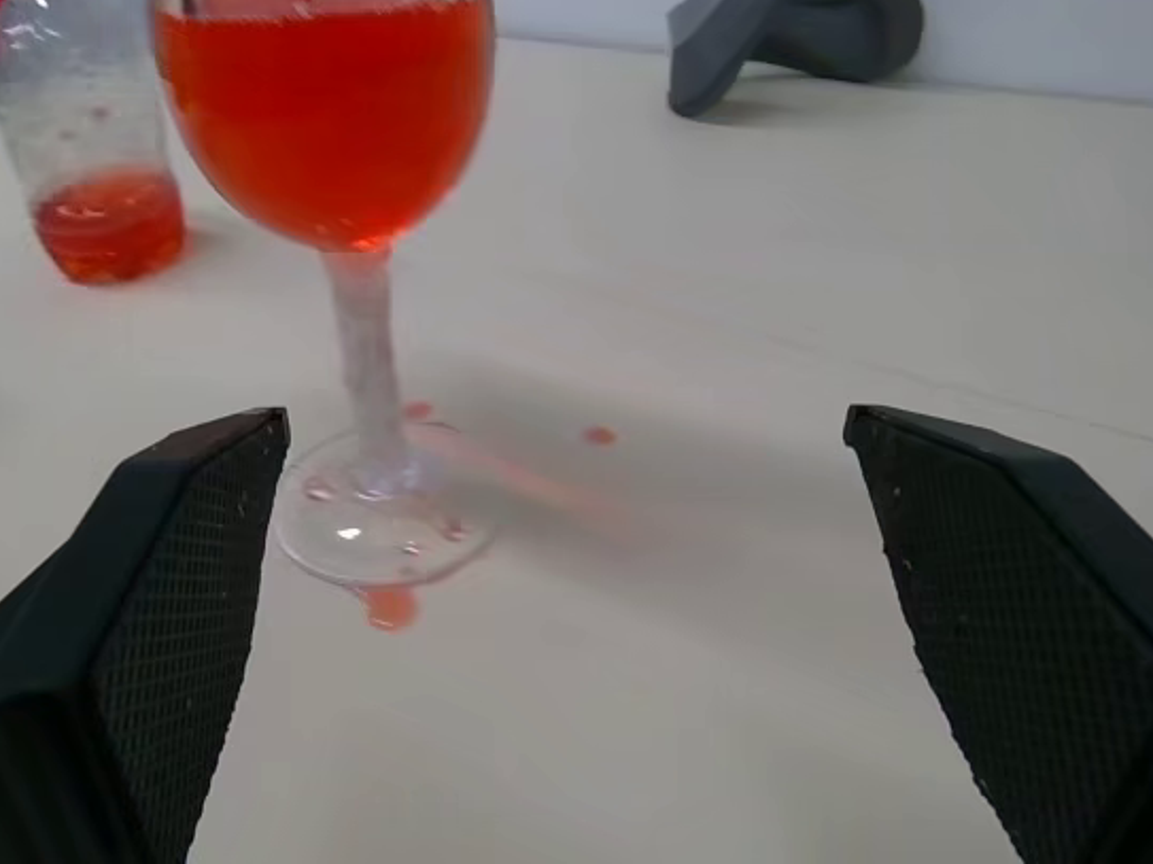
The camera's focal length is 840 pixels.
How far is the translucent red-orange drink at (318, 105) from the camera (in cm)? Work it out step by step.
Real size ≈ 6.2 cm
Opposite edges: (175, 105), (485, 105)
Size in pixels = 485 - 175 = 310 px
Distance = focal length × real size / size in pixels = 840 × 6.2 / 310 = 16.8 cm
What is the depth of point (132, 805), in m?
0.061
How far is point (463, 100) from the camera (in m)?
0.172
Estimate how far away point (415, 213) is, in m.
0.180
